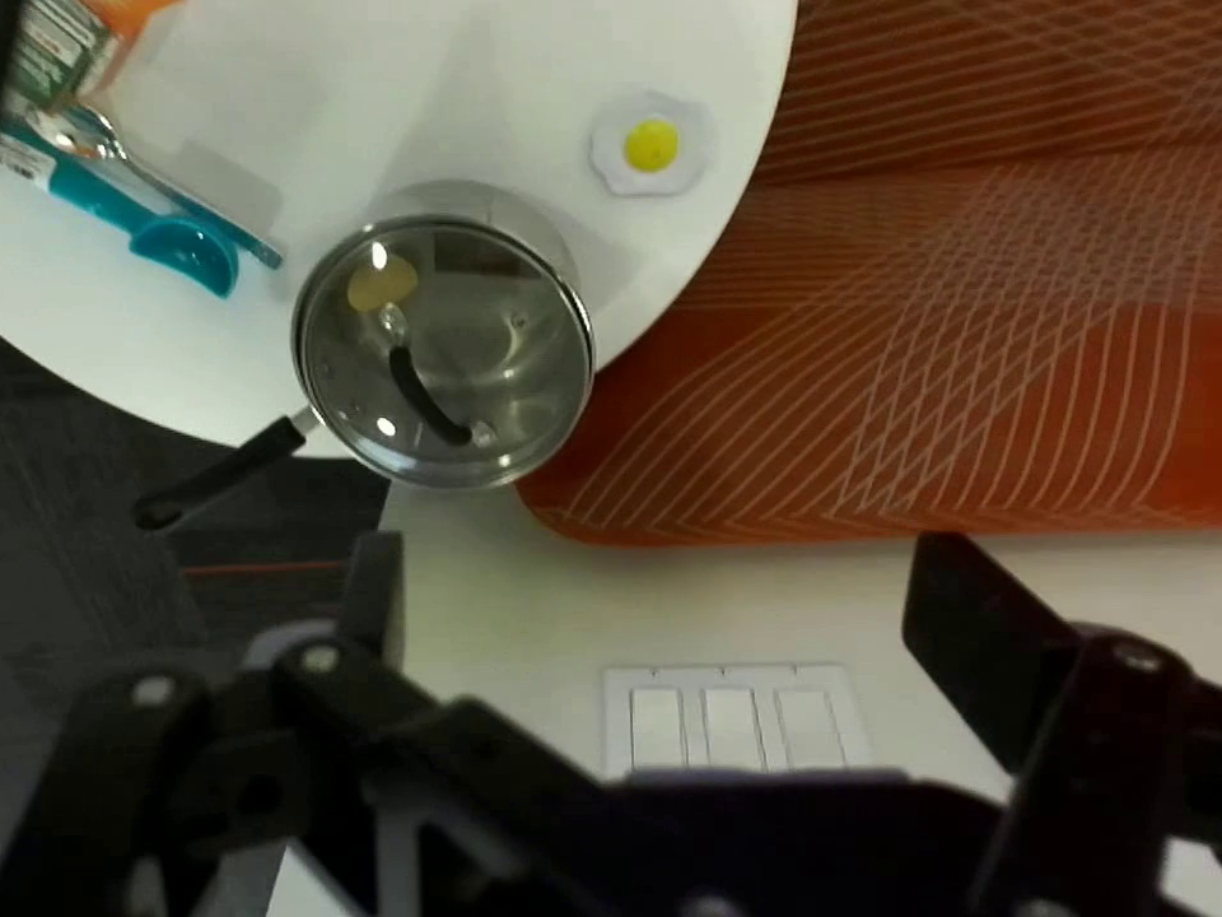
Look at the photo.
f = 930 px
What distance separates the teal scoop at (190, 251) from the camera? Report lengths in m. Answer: 0.543 m.
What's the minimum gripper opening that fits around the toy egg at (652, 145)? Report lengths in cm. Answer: 6.1 cm.
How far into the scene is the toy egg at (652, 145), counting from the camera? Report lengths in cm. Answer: 48.7 cm.
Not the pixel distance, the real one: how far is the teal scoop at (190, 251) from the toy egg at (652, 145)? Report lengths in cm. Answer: 26.7 cm.
